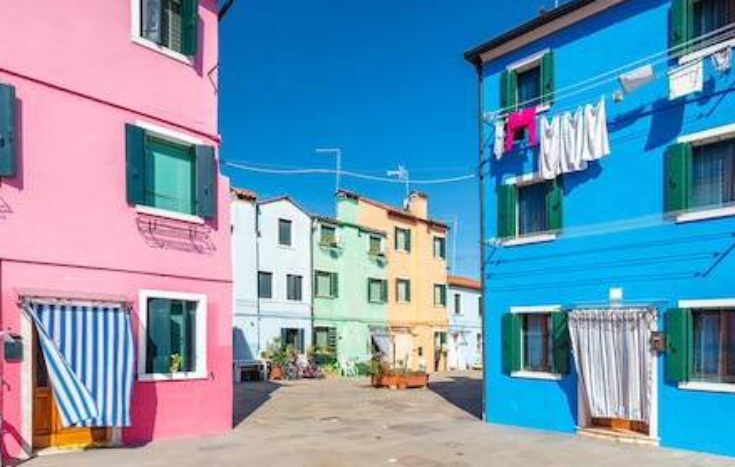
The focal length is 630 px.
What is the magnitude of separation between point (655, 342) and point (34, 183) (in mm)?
11234

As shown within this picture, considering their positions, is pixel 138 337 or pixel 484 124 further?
pixel 484 124

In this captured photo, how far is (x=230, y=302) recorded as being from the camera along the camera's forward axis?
1344 cm

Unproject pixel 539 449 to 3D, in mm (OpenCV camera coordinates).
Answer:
(3067, 3824, 11345)

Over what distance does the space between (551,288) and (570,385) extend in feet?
6.64

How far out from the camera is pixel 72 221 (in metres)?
10.9

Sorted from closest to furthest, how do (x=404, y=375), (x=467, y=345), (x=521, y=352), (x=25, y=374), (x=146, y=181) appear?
(x=25, y=374) → (x=146, y=181) → (x=521, y=352) → (x=404, y=375) → (x=467, y=345)

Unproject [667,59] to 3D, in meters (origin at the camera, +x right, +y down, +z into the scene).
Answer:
(5.68, -3.30, 11.66)

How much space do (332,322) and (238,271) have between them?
6414 mm

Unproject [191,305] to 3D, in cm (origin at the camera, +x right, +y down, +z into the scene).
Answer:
(-352, 143, 1267)

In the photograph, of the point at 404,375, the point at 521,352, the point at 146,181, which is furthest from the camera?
the point at 404,375

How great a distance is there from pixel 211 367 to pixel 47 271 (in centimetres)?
374

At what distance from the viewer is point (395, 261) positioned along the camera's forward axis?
35.9 meters

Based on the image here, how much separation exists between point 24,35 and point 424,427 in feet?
35.7

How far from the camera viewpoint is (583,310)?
42.0 ft

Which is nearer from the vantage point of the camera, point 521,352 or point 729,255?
point 729,255

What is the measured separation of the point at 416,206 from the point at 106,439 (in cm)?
2843

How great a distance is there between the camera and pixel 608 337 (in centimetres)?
1225

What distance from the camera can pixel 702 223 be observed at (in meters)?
11.0

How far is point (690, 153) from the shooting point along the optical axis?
1129cm

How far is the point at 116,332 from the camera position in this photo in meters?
11.0

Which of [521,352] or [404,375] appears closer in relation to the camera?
[521,352]

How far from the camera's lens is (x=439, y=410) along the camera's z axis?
17.0 m
